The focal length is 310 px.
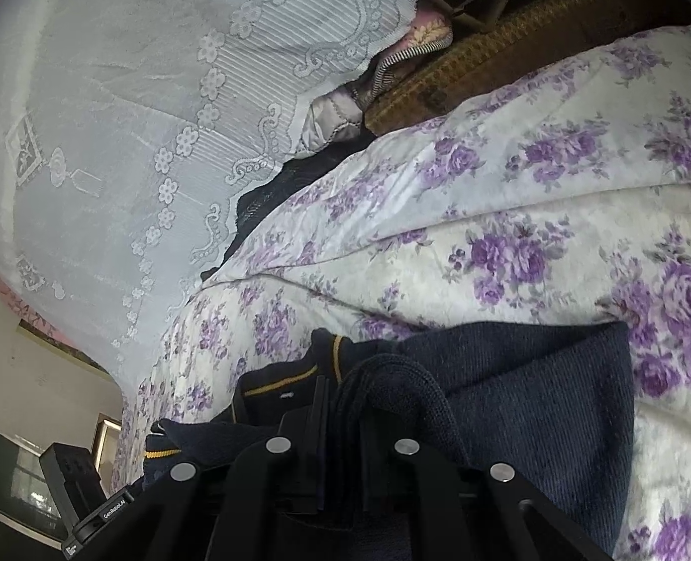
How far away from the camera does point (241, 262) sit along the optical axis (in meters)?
0.423

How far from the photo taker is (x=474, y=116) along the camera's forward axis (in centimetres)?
17.9

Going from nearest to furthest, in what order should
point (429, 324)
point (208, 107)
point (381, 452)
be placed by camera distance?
point (381, 452) < point (429, 324) < point (208, 107)

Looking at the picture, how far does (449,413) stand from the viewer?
0.107 metres

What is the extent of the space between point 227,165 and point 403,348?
43.3cm

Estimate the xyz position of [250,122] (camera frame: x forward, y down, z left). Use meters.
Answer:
(0.380, -0.224, 0.132)

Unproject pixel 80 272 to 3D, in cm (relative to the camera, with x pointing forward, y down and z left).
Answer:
(58.0, -3.8, 68.5)

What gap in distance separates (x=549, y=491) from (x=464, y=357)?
6.7cm

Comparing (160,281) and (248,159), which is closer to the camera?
(248,159)

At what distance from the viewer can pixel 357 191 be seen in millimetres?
255

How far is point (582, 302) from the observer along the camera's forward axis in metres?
0.099

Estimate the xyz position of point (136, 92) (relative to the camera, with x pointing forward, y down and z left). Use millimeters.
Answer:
(324, -296, 314)

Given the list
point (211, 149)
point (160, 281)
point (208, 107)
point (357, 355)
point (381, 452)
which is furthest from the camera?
point (160, 281)

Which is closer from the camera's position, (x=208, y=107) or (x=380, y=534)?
(x=380, y=534)

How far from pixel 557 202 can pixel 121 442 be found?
1244 millimetres

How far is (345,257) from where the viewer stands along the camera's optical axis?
236 mm

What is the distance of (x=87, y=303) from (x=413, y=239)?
2.998 feet

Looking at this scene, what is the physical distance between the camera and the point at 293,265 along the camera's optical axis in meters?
0.296

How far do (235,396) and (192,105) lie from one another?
39.5 cm

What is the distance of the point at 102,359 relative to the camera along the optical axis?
79.4cm

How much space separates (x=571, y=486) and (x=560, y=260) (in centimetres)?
9.2

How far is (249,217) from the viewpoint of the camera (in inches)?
20.66

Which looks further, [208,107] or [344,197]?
[208,107]
